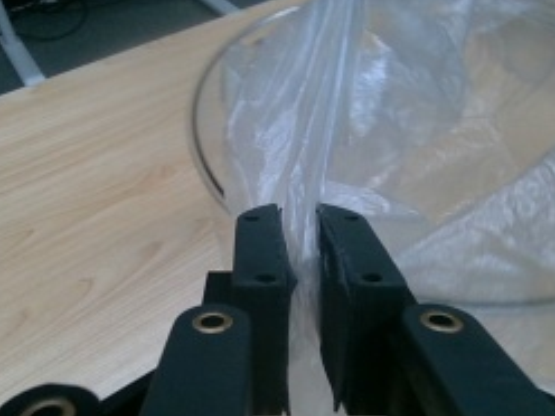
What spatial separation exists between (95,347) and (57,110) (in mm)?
238

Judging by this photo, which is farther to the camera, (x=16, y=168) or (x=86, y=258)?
(x=16, y=168)

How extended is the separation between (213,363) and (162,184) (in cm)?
31.3

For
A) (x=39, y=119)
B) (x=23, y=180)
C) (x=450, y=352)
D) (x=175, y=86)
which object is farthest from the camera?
(x=175, y=86)

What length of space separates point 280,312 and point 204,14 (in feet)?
6.46

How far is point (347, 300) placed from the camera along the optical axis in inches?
2.99

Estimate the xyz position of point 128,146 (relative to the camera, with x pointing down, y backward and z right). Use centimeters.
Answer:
(-5.0, -38.9, -12.1)

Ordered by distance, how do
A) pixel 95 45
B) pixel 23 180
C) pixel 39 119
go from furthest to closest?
pixel 95 45
pixel 39 119
pixel 23 180

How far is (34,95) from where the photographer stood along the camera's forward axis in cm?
43.2

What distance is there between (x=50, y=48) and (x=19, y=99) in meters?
1.46

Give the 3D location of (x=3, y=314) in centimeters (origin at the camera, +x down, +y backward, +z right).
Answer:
(6.5, -28.5, -16.8)

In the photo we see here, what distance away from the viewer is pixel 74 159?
37.7cm

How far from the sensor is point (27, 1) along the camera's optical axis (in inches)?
74.41

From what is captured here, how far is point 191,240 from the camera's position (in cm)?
32.6

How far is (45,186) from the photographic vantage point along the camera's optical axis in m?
0.36

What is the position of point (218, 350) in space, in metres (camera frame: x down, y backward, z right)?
(0.018, -0.062, -0.008)

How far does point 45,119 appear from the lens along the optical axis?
41.0 cm

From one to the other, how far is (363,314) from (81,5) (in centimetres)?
214.8

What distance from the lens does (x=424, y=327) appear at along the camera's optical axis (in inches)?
2.70

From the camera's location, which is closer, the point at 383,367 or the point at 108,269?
the point at 383,367

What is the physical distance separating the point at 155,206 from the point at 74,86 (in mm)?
179

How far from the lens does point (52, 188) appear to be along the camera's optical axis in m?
0.35

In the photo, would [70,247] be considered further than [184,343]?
Yes
